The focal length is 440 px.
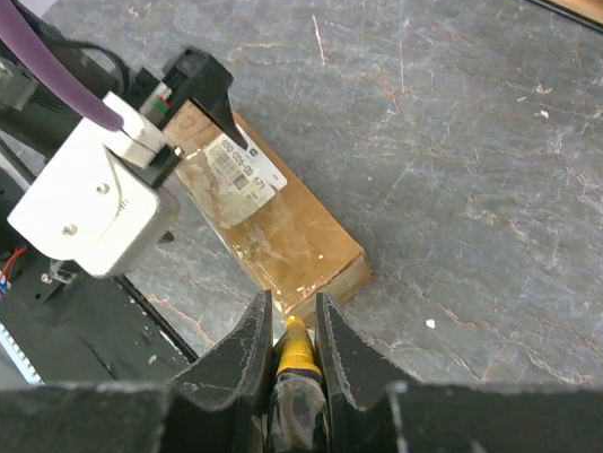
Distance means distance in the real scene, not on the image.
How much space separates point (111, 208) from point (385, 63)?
34.4cm

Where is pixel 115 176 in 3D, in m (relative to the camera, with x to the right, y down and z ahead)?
(-0.069, -0.018, 0.165)

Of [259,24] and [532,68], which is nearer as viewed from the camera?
[532,68]

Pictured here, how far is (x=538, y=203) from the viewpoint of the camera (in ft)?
1.16

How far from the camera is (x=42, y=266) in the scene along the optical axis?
0.45 metres

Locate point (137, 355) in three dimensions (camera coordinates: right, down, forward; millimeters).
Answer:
(-150, 118, 399)

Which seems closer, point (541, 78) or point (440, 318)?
point (440, 318)

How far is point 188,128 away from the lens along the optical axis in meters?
0.38

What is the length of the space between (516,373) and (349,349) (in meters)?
0.28

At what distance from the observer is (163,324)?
0.41 metres

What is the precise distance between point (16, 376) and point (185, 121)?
0.30 m

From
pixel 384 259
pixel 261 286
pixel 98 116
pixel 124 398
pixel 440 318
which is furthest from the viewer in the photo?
pixel 384 259

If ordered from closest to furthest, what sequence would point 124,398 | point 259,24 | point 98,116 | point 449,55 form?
point 124,398
point 98,116
point 449,55
point 259,24

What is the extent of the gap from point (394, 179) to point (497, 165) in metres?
0.09

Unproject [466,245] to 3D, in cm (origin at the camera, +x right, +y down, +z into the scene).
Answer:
(13.4, 1.6, 35.6)

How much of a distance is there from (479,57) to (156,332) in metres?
0.39

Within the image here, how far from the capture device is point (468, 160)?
37.9 centimetres

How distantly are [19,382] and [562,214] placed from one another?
0.51 meters

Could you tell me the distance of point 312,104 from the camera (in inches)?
17.32

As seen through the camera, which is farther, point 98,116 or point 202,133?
point 202,133

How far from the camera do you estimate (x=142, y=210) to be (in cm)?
16.8

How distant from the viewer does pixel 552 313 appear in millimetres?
323

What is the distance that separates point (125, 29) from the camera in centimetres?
55.0
